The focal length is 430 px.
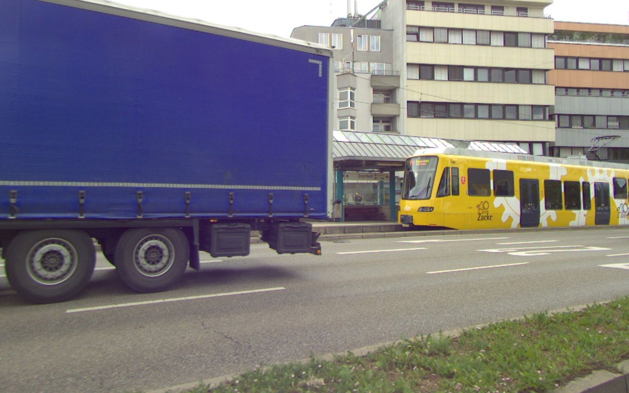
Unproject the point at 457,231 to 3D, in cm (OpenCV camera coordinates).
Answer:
(555, 131, 1729)

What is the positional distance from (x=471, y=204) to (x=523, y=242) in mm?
6033

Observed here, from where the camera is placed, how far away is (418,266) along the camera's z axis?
8726 millimetres

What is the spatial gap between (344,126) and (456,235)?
9277mm

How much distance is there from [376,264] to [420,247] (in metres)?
3.23

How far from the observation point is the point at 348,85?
7.89m

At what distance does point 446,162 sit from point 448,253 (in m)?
9.02

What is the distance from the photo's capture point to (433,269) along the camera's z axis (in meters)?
8.30

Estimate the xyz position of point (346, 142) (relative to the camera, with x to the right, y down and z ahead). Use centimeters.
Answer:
(56, -94, 781)

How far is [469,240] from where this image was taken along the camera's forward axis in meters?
13.9

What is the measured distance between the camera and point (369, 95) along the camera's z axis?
148 ft

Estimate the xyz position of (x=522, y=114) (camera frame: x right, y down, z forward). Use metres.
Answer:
(22.63, -8.67, 48.47)

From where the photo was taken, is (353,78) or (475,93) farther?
(475,93)

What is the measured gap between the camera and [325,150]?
7.61 meters

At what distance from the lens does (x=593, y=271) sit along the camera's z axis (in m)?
8.32

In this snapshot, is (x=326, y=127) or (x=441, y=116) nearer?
(x=326, y=127)

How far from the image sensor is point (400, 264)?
8.87m

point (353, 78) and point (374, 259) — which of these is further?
point (374, 259)

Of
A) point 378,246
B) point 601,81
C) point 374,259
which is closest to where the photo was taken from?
point 374,259

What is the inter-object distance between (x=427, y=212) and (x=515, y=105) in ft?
117

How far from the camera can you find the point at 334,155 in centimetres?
770

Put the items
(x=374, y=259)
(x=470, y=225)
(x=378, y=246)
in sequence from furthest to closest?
(x=470, y=225) → (x=378, y=246) → (x=374, y=259)

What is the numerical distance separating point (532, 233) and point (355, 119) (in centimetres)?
1194
